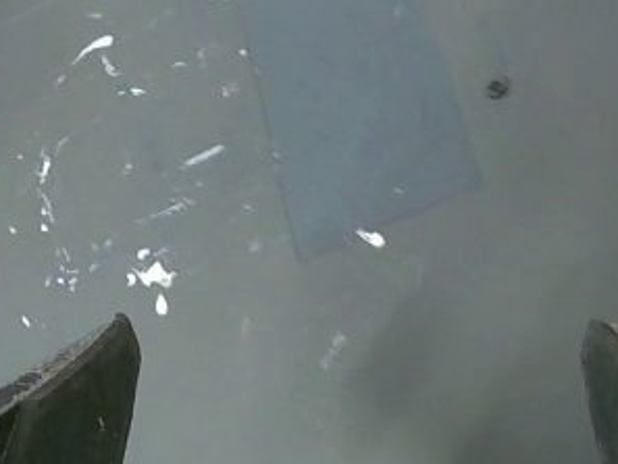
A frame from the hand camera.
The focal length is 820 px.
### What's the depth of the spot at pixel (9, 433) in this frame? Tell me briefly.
The spot at pixel (9, 433) appears at a camera distance of 10.1 centimeters.

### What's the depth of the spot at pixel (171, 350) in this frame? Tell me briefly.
The spot at pixel (171, 350) appears at a camera distance of 21.9 centimeters.

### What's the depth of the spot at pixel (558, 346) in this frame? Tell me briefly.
The spot at pixel (558, 346) appears at a camera distance of 16.6 centimeters.

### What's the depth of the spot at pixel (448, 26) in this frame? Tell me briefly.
The spot at pixel (448, 26) appears at a camera distance of 19.7 centimeters.

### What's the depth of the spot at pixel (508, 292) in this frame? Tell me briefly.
The spot at pixel (508, 292) appears at a camera distance of 17.4 centimeters.

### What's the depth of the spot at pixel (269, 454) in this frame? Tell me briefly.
The spot at pixel (269, 454) appears at a camera distance of 19.7 centimeters.

